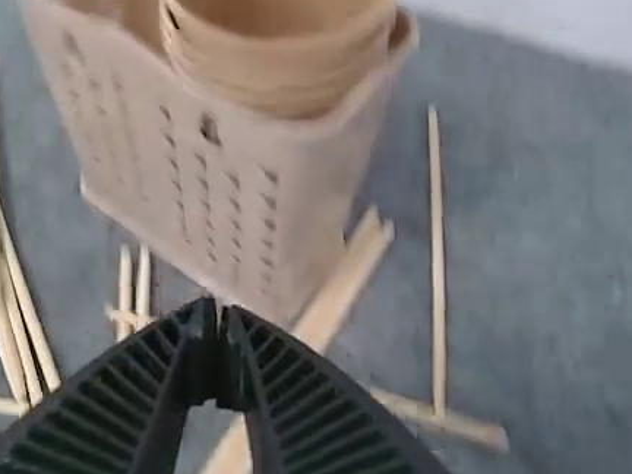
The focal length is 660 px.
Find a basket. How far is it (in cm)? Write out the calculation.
Location: (239, 193)
Edge pixels: (22, 13), (360, 178)
Span in the image = √((360 − 22)² + (178 − 13)²) = 376 px
Real span ≈ 15.0 cm
Distance from the camera = focal length × real span / span in the image = 660 × 15.0 / 376 = 26.3 cm
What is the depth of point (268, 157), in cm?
22.1
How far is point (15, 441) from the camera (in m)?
0.09
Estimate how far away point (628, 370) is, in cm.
31.8
